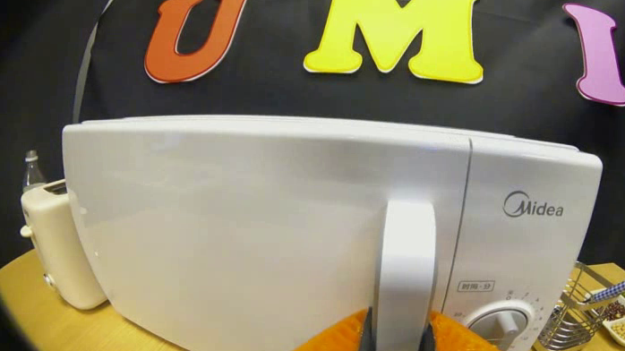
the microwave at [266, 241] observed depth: 0.14 m
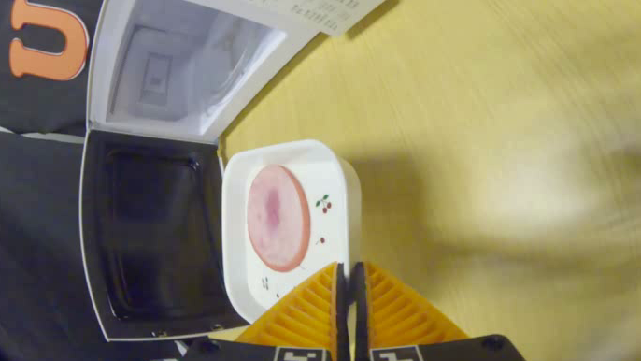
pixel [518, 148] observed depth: 0.17 m
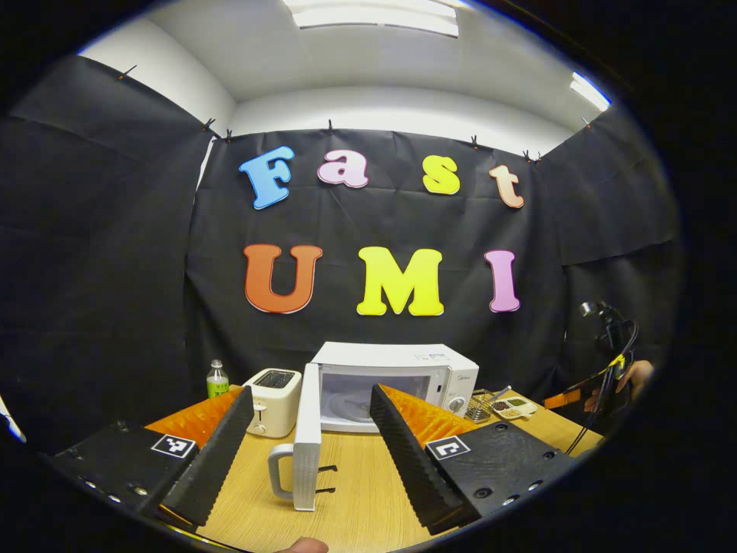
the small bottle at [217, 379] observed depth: 0.46 m
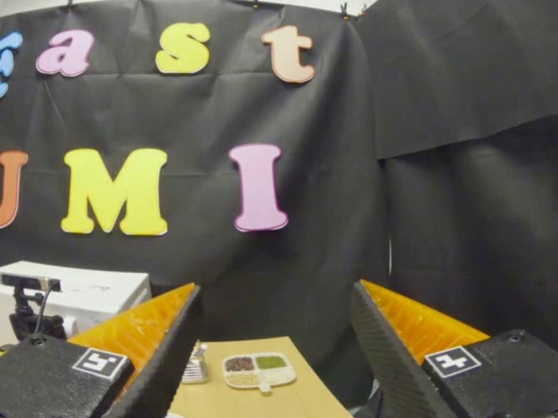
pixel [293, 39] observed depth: 0.98 m
